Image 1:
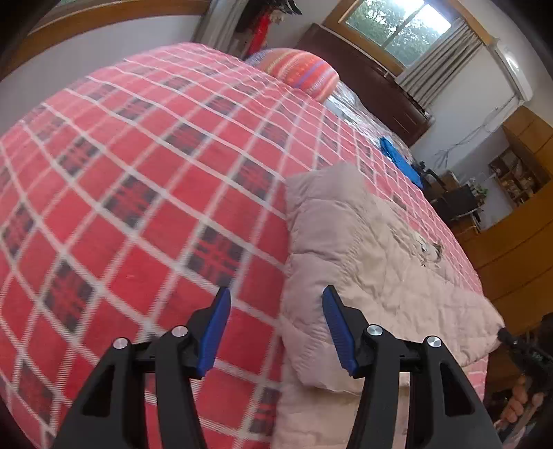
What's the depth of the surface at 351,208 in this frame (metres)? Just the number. 0.191
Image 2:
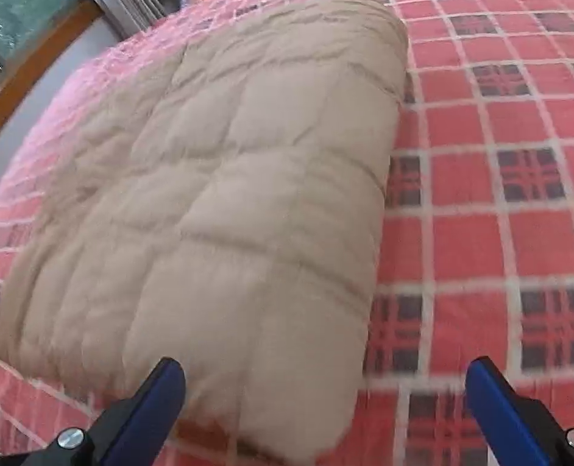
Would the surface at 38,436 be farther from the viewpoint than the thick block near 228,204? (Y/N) Y
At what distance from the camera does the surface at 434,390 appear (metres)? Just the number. 0.138
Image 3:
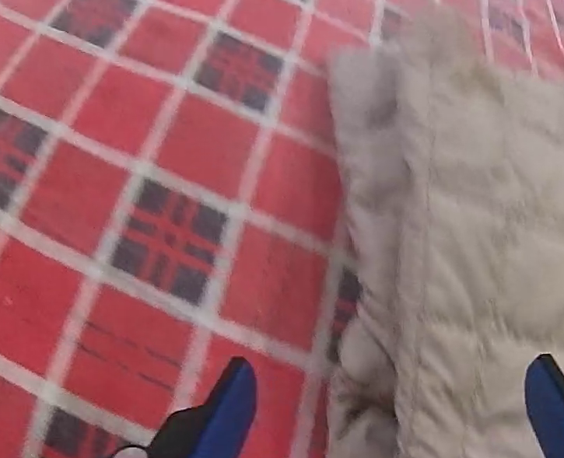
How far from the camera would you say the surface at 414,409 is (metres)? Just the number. 0.144
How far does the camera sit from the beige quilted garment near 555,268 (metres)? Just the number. 0.181
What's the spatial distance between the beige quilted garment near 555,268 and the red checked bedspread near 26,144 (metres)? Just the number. 0.238
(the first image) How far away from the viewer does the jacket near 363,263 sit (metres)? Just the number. 0.184
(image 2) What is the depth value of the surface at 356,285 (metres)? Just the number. 0.133
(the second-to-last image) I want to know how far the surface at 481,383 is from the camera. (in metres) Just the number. 0.089
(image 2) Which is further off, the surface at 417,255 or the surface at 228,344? surface at 417,255
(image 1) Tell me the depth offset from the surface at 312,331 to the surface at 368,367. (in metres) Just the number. -0.076
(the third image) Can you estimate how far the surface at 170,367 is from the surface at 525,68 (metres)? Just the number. 0.328
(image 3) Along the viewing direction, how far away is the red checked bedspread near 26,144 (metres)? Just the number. 0.189
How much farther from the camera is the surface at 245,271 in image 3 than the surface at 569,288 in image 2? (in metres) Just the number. 0.059
